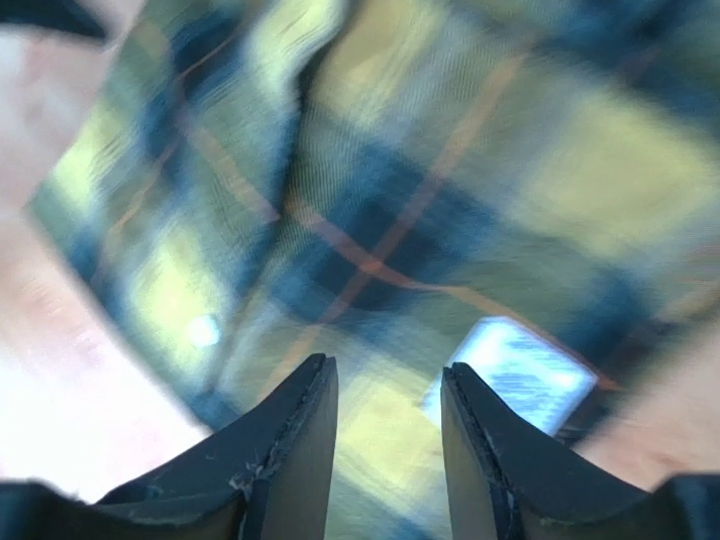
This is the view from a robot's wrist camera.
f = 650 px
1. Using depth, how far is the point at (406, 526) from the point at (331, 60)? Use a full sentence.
The segment joining the point at (406, 526) and the point at (331, 60) has a length of 7.6 inches.
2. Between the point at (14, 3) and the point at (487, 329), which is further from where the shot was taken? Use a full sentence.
Of the two, the point at (487, 329) and the point at (14, 3), the farther is the point at (487, 329).
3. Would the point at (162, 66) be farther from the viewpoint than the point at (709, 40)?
yes
